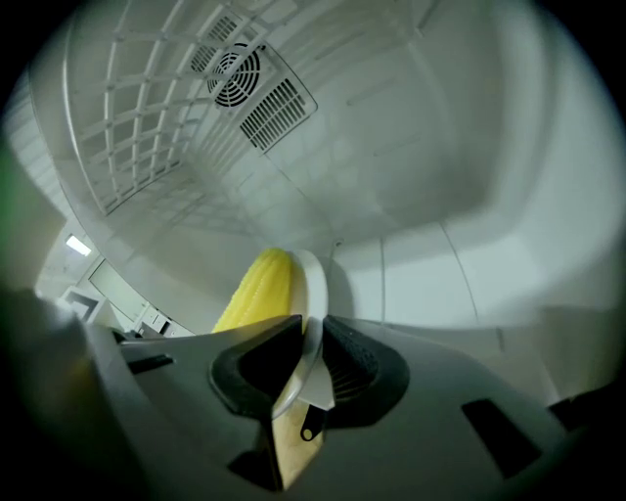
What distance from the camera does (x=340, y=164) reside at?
160 millimetres

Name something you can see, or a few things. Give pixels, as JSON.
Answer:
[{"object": "corn", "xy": [259, 294]}, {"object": "round fan vent", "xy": [235, 68]}]

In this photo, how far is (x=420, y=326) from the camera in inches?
3.18

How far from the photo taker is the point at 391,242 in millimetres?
146

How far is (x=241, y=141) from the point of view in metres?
0.168

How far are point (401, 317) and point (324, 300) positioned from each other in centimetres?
6.1

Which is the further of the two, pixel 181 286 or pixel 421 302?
pixel 181 286

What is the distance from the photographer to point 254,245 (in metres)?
0.295

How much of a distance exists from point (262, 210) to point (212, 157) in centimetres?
12.5

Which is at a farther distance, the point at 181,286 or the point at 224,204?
the point at 224,204

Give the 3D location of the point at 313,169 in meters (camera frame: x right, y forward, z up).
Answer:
(0.002, 0.174, 0.098)

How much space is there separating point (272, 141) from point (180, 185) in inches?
7.01

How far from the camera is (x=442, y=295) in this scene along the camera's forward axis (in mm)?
84

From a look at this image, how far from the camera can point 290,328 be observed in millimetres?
89

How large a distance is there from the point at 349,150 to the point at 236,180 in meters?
0.181

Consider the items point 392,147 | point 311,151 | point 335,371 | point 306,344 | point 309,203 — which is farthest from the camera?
point 309,203

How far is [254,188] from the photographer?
0.218 m

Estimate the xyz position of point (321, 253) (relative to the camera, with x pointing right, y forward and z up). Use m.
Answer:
(0.012, 0.202, -0.009)
